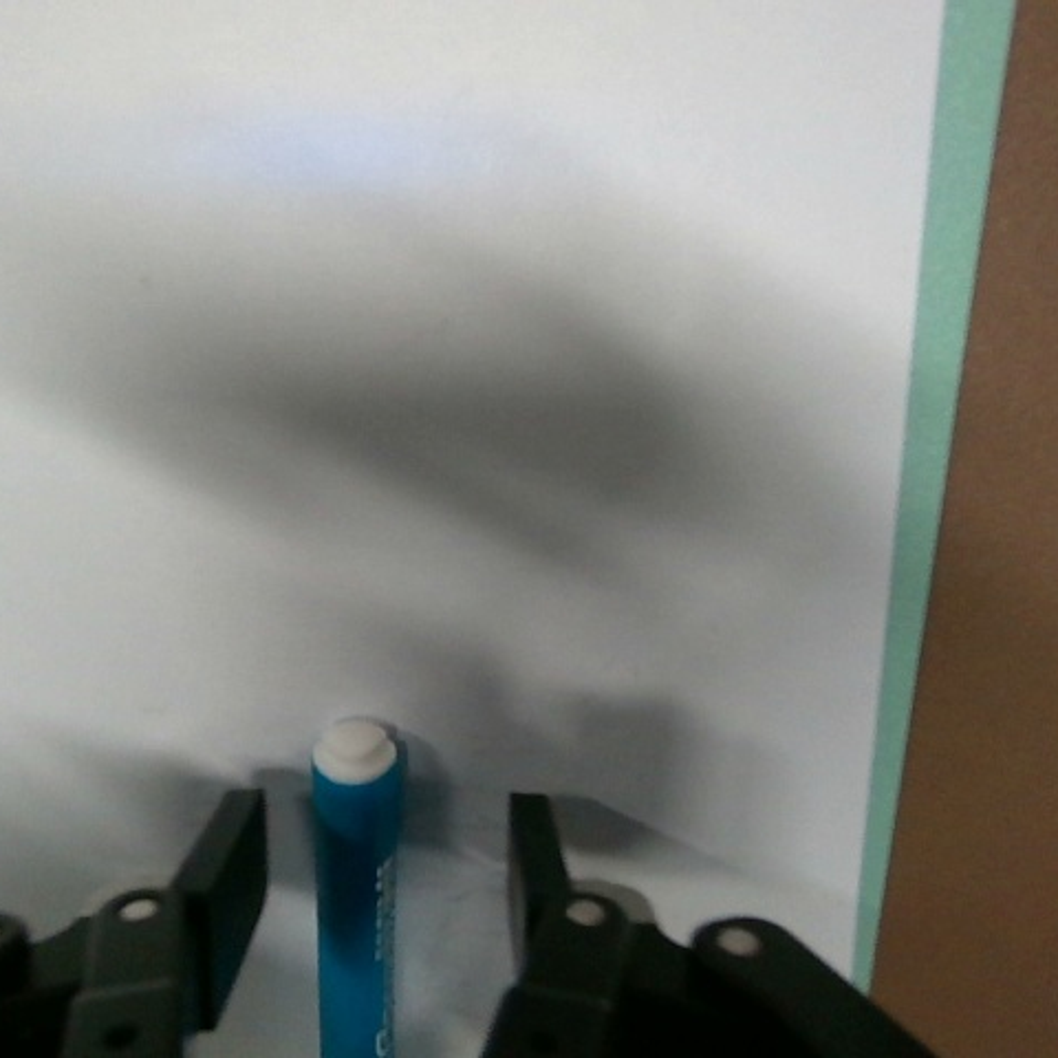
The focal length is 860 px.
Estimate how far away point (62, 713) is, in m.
0.167
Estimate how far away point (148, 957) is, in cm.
10.6
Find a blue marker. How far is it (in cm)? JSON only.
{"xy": [355, 907], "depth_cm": 15.9}
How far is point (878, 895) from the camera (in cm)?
16.6
